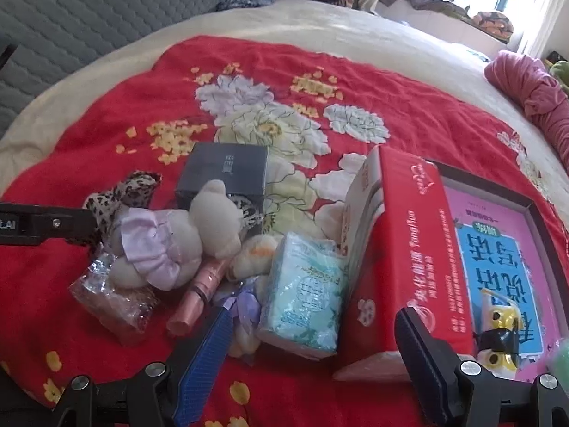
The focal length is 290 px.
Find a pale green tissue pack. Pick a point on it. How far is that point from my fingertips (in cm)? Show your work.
Where the fingertips would meet: at (318, 315), depth ~ 12.9 cm
Pale green tissue pack: at (306, 294), depth ~ 18.0 cm
Ahead = object depth - fingertip depth = 18.0 - 12.9 = 5.1 cm
Right of the fingertips ~ -0.8 cm
Down from the fingertips ~ 0.1 cm
Straight-line distance = sqrt(ahead**2 + right**2 + down**2) = sqrt(5.1**2 + (-0.8)**2 + 0.1**2) = 5.2 cm
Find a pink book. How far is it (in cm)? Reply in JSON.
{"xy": [498, 262], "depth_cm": 30.2}
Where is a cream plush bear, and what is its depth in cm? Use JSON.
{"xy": [211, 220], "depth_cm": 19.2}
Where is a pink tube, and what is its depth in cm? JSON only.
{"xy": [202, 290], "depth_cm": 18.4}
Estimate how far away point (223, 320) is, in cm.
10.3
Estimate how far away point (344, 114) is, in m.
0.433
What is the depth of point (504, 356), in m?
0.193
